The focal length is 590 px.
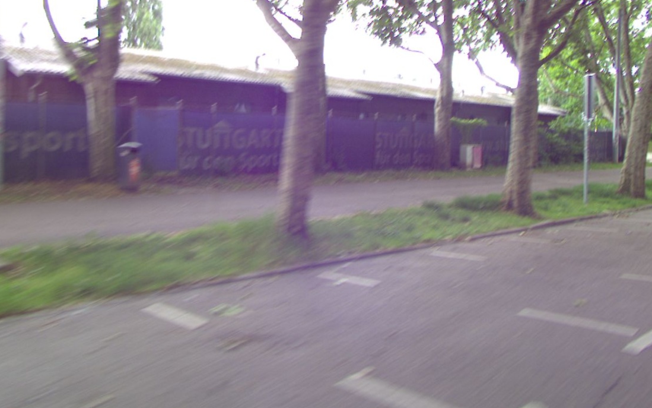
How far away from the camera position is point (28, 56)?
59.4 feet

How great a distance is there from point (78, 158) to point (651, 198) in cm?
1659

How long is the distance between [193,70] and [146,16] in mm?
48206

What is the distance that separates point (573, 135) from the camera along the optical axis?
35.2m

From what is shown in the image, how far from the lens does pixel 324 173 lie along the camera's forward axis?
18.9 meters

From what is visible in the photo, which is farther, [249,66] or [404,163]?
[249,66]

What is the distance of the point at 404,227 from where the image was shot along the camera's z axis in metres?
11.4

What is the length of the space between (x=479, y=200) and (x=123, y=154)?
8461mm

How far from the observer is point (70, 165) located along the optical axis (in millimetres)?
14575

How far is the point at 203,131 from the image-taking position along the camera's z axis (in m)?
17.3

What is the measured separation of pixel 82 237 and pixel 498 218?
8619mm

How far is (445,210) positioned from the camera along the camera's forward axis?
13098mm

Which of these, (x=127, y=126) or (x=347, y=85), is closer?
(x=127, y=126)

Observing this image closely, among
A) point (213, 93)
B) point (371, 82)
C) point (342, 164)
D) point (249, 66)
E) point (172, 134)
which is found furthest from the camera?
point (371, 82)

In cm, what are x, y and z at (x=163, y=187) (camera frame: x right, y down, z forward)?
(-407, -40, 1452)

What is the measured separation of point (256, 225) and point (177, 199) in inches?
152

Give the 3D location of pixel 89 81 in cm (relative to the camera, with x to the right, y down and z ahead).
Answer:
(-567, -280, 1354)

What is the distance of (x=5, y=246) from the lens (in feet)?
25.0

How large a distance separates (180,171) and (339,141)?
6703 millimetres

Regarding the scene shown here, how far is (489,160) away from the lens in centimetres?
2865

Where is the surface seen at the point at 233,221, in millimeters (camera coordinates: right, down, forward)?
(-1494, 277, 9435)

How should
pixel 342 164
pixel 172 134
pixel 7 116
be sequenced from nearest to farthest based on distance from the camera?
pixel 7 116
pixel 172 134
pixel 342 164
